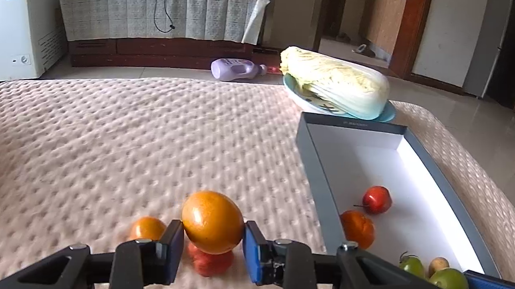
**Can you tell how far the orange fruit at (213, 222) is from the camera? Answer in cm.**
roughly 13.8 cm

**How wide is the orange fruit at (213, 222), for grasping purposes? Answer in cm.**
roughly 3.3 cm

